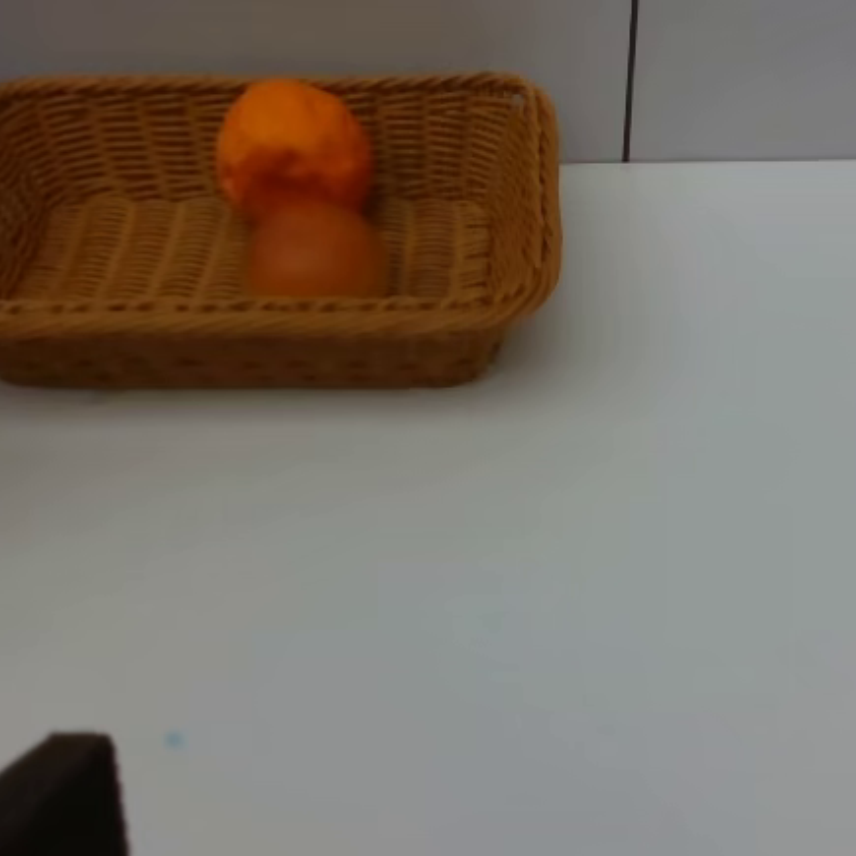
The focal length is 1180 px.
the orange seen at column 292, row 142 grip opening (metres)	0.072
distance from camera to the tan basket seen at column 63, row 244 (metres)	0.624
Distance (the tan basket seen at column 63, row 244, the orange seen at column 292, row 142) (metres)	0.149
